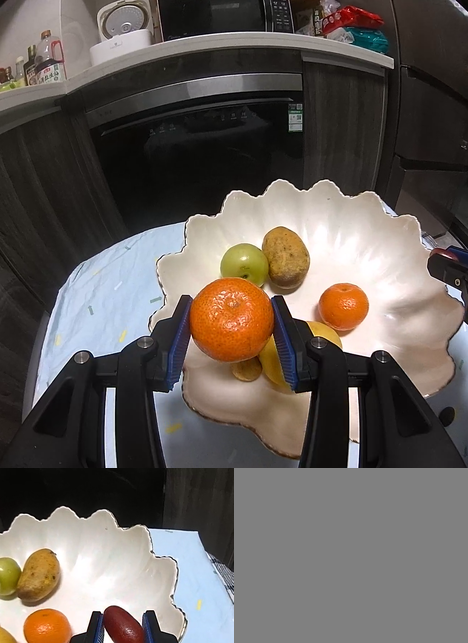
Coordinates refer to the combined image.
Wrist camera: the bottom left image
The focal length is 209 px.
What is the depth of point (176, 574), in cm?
18.3
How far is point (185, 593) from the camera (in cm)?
24.8
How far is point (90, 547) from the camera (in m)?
0.280
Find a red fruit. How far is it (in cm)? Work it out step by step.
Position in the image: (123, 630)
Edge pixels: (112, 640), (135, 618)
Size in the image = √((135 − 112)² + (640 − 618)²) = 32 px
Actual size ≈ 1.7 cm
Depth = focal length × actual size ÷ size in the image = 209 × 1.7 ÷ 32 = 11.1 cm
